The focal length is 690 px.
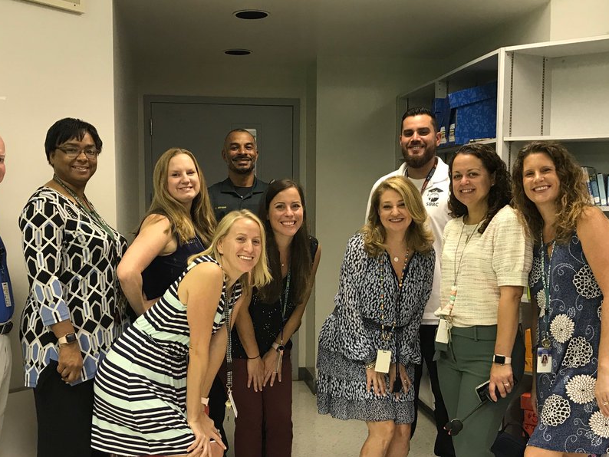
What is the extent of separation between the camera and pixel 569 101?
11.9 feet

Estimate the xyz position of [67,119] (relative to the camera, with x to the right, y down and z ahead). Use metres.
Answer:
(-0.89, -0.41, 2.58)

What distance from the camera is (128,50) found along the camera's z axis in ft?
14.5

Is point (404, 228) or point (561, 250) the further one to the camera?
point (404, 228)

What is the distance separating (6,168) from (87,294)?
77cm

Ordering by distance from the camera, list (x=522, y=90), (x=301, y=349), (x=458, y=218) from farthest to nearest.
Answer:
(x=301, y=349), (x=522, y=90), (x=458, y=218)

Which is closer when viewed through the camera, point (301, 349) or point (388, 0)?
point (388, 0)

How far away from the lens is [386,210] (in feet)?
8.72

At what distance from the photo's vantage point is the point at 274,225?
285cm

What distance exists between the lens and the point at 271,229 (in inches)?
113

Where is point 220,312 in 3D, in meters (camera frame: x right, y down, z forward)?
(-0.30, 0.30, 2.43)

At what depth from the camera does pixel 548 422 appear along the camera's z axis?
2.25 m

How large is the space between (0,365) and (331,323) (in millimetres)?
1281

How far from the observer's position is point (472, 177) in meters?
2.50

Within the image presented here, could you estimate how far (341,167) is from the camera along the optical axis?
17.0 ft

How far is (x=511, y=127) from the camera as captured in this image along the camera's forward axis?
350 centimetres

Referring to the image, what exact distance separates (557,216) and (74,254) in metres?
1.66

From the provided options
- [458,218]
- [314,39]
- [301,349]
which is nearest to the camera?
[458,218]

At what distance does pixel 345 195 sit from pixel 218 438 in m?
2.96

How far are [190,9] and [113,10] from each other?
0.60 metres

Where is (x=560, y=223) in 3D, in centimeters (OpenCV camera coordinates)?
(83, -1, 224)

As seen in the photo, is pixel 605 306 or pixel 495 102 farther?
pixel 495 102

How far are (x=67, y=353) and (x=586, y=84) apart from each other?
9.26ft
